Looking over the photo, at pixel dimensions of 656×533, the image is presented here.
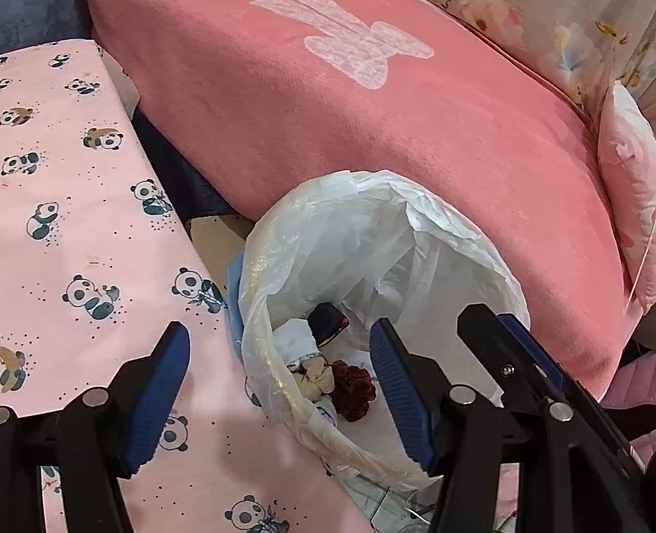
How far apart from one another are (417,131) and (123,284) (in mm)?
308

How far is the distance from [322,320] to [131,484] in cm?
32.6

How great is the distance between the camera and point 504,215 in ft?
1.135

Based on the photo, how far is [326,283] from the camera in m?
0.436

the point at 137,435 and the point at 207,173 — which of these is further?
the point at 207,173

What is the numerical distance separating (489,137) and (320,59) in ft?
0.791

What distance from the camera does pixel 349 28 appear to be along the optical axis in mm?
431

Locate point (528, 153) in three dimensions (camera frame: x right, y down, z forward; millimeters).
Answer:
(300, -154, 449)

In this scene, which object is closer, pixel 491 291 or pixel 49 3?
pixel 491 291

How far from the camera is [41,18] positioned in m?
0.377

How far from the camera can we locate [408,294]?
1.303ft

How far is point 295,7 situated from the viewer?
1.349ft

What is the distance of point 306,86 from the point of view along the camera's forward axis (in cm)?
34.1

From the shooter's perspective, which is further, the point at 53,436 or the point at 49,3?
the point at 49,3

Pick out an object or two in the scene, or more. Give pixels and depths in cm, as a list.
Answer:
- lined bin [370, 225]: 35.8 cm

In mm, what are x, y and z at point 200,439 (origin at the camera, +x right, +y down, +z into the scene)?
(-67, 99, 177)

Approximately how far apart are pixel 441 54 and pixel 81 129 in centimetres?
55.8

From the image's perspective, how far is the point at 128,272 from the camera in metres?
0.205
